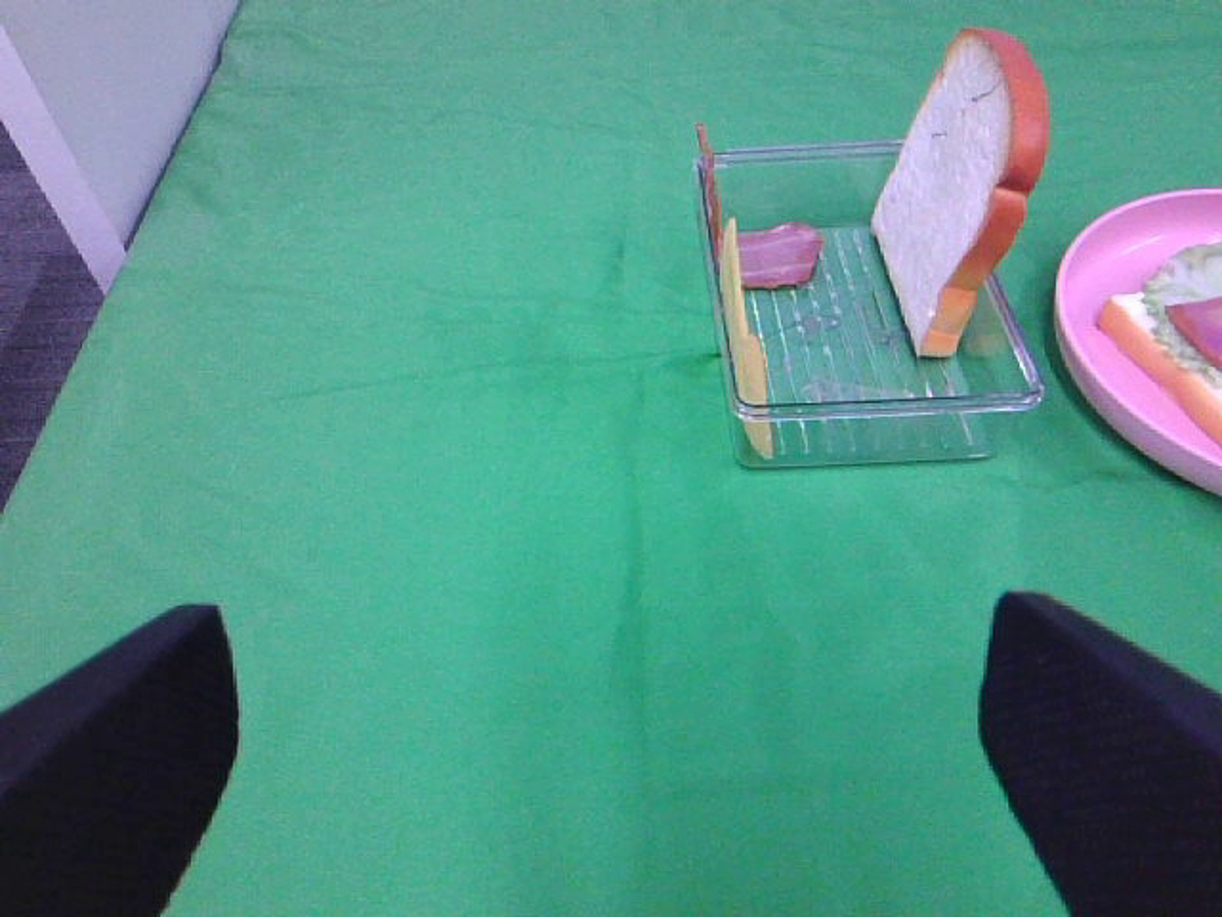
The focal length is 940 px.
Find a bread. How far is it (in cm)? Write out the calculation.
Pixel: (951, 201)
Endpoints: (903, 318), (1023, 45)
Apparent size = sqrt((1023 - 903)^2 + (318 - 45)^2) = 298 px
True size ≈ 13.7 cm
Depth = focal length * true size / apparent size = 940 * 13.7 / 298 = 43.2 cm
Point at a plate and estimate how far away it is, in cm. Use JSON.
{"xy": [1135, 237], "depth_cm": 51.0}
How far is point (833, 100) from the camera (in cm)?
63.4
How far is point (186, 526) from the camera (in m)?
0.428
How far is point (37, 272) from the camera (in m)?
1.587
